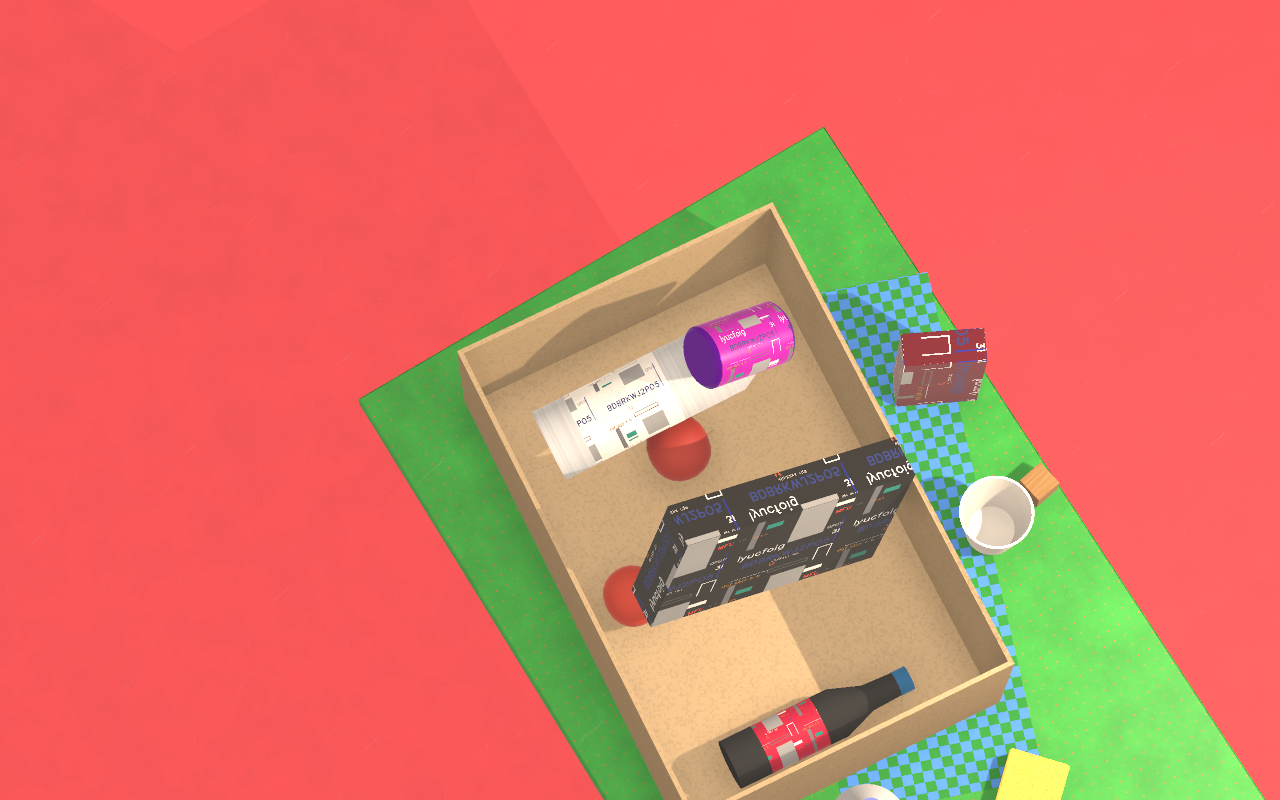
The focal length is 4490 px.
- measured depth of the cup at <996, 514> (metres): 5.3
- point <777, 281> camera range (metres): 5.3
- the box at <771, 531> distance to camera (metres): 5.0
- camera-to-bottle at <807, 727> distance (metres): 5.1
- more distant of point <494, 289> / point <1030, 519>: point <494, 289>
- distance camera to point <182, 20> (metres): 6.1
- point <1211, 408> camera range (metres): 6.0
- Euclidean the bottle at <807, 727>–point <494, 289> (metres): 1.1
